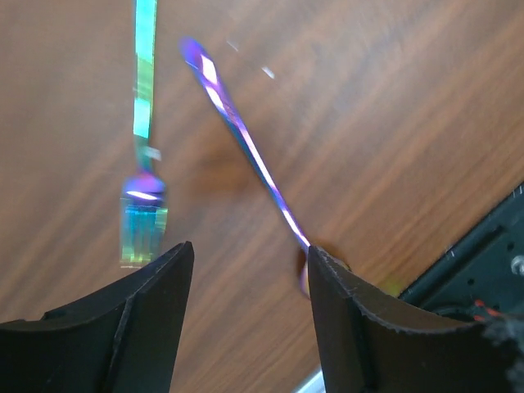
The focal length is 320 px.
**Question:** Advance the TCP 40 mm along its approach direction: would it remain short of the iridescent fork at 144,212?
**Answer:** Yes

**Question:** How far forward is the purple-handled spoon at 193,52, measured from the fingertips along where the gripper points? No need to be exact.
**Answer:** 104 mm

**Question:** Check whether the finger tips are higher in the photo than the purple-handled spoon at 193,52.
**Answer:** No

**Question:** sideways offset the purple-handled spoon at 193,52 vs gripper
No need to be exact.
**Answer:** Left by 33 mm

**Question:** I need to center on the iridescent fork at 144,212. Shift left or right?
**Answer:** Left

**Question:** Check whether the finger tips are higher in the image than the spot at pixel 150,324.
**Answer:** Yes

